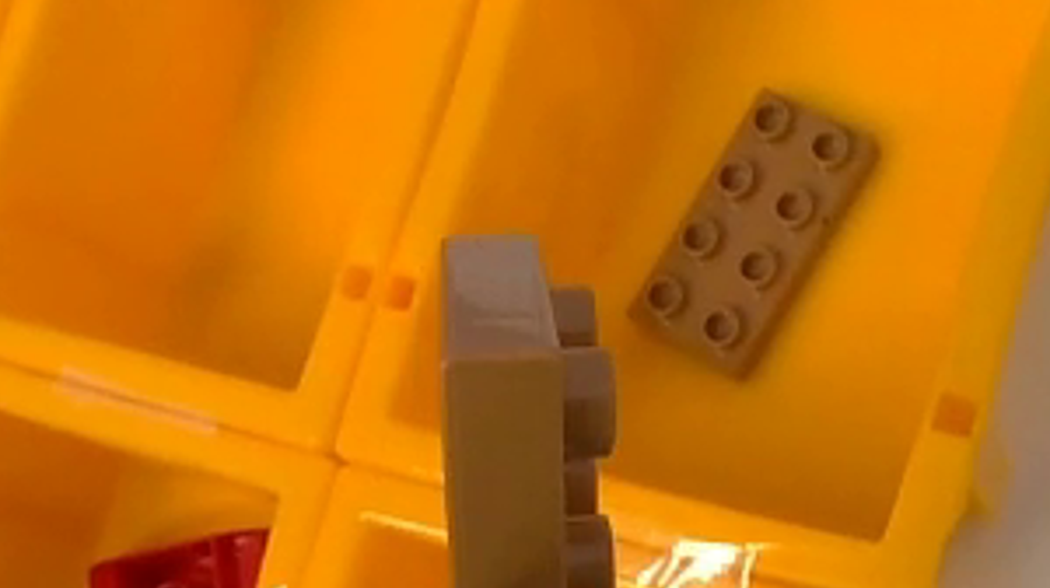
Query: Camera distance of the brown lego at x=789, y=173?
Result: The camera is 0.320 m from the brown lego at x=789, y=173.
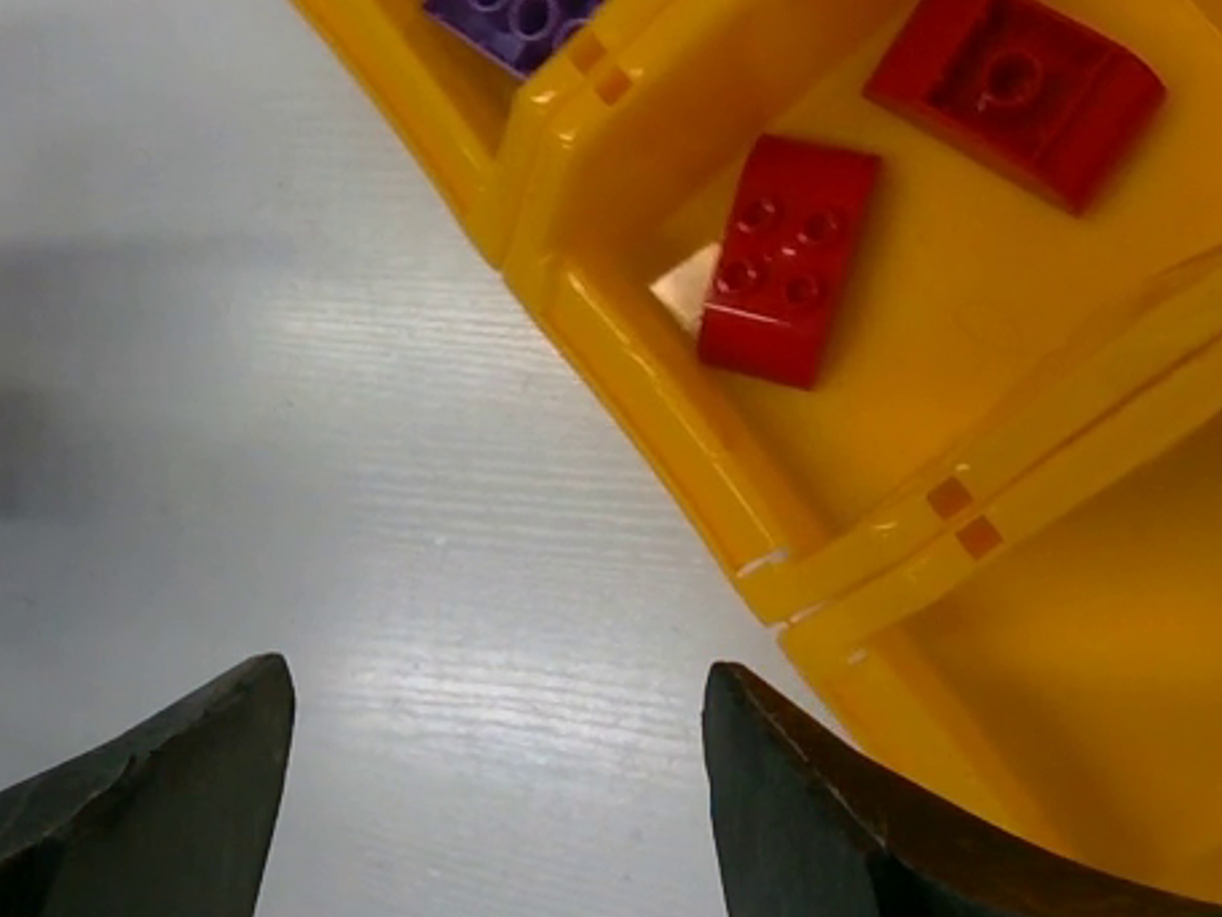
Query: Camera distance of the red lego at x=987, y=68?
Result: The camera is 0.246 m from the red lego at x=987, y=68.
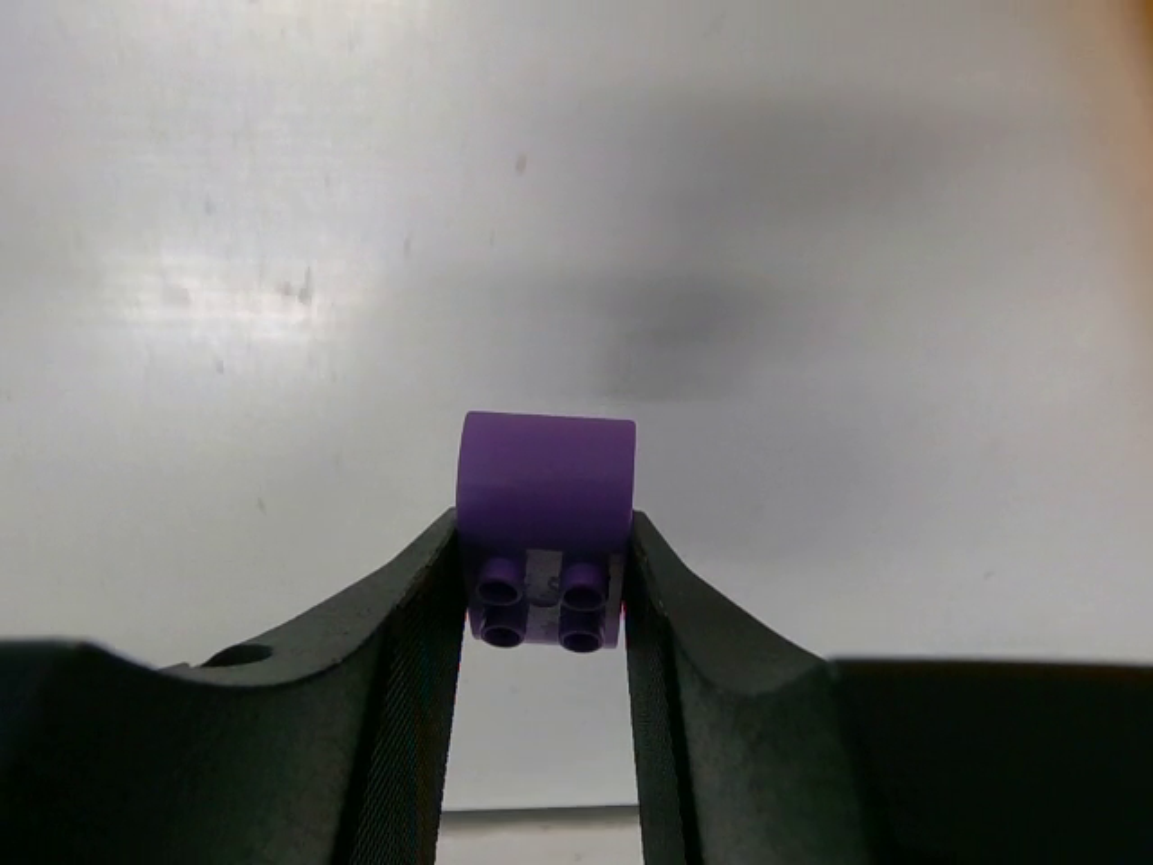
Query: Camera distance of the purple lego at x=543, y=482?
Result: The camera is 0.124 m from the purple lego at x=543, y=482.
